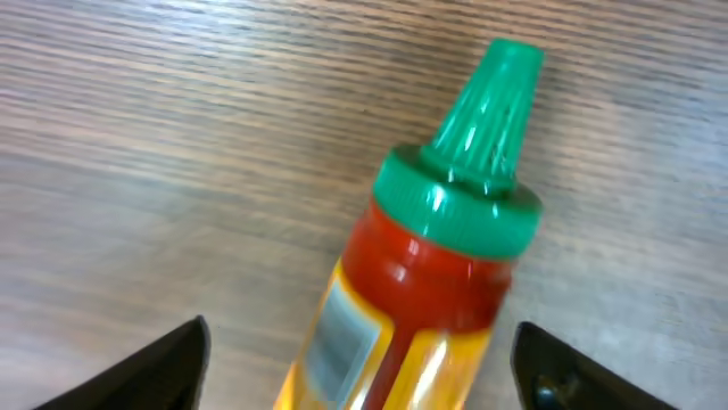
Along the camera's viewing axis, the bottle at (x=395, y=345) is 9 cm out.
